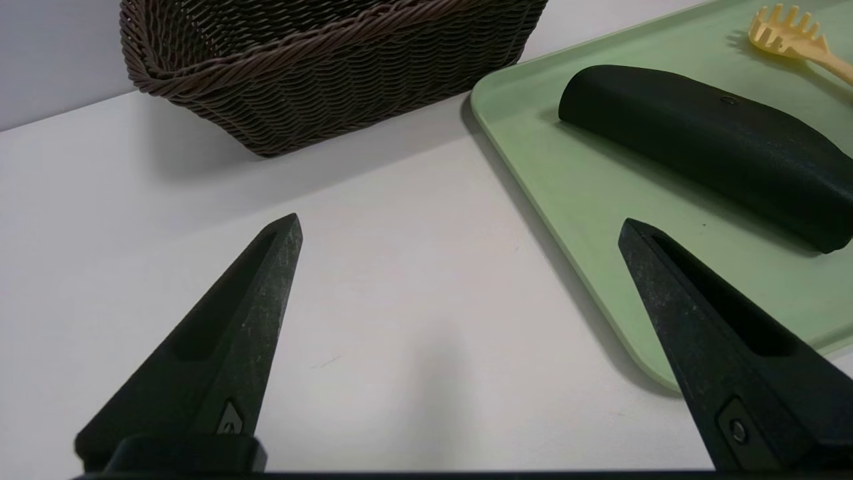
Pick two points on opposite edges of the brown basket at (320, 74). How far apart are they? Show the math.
Real size ≈ 23.8 cm
Edge pixels: (129, 79), (480, 79)
Apparent size = 480 − 129 = 351 px
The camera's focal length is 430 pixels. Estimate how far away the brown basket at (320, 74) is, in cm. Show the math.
Distance from the camera = focal length × real size ÷ apparent size = 430 × 23.8 ÷ 351 = 29.2 cm
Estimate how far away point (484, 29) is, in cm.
29.4
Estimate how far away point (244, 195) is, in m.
0.32
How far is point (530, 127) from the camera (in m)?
0.32
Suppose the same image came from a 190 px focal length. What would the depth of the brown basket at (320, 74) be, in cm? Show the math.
Distance from the camera = focal length × real size ÷ apparent size = 190 × 23.8 ÷ 351 = 12.9 cm
